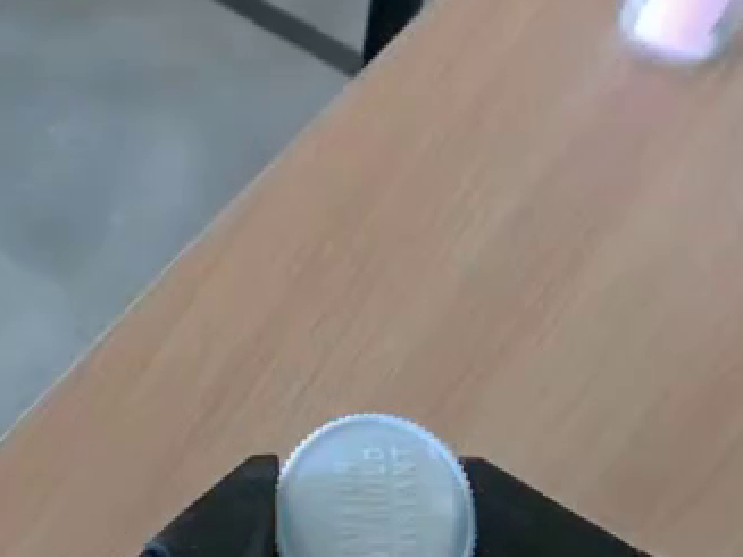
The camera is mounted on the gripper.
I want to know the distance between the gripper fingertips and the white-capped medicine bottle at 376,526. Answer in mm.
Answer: 17 millimeters
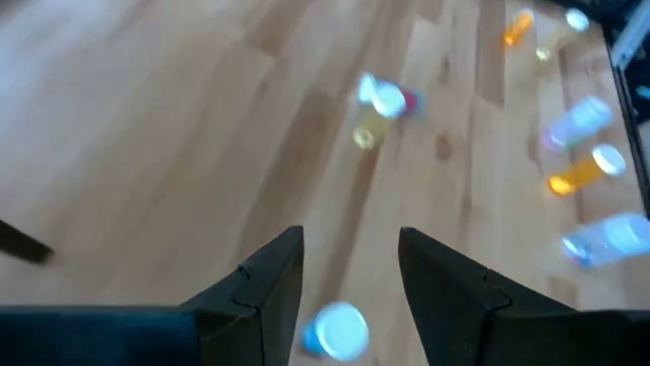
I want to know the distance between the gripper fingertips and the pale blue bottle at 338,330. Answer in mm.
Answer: 90 millimeters
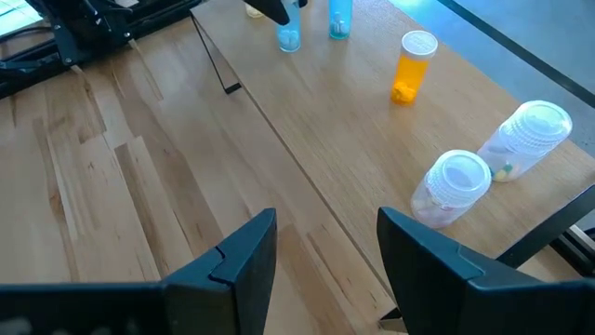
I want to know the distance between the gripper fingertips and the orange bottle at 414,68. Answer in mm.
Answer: 174 millimeters
